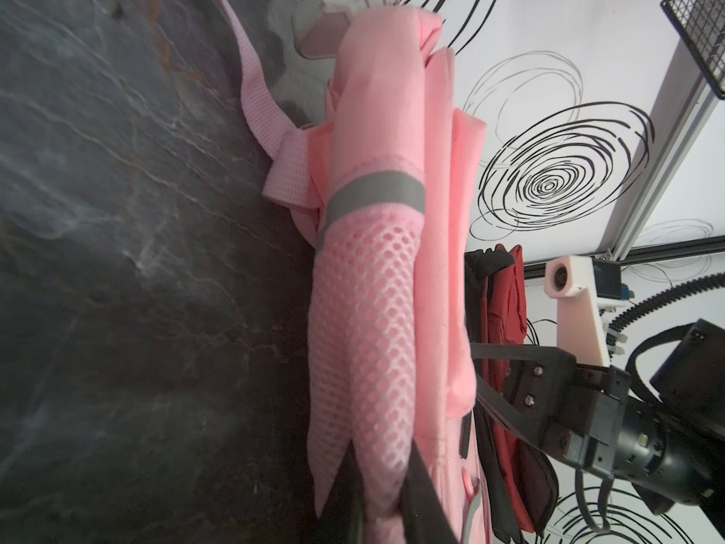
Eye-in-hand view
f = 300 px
Compute the norm of the vector from pixel (241,327) to pixel (672,64).
(A) 650mm (B) 949mm
Answer:
(A) 650mm
Between pixel (672,64) and pixel (28,28), which is nearer the lens?
(A) pixel (28,28) (B) pixel (672,64)
Answer:
(A) pixel (28,28)
What's the distance to pixel (241,327) from the camera position?
(A) 110mm (B) 220mm
Answer:
(A) 110mm
What's the additional depth of pixel (273,264) compared with pixel (57,408)?
(A) 66mm (B) 98mm
Answer:
(A) 66mm
Pixel (326,227) vs pixel (542,179): is the first one farther from the camera?
(A) Yes (B) No
Answer:
(B) No
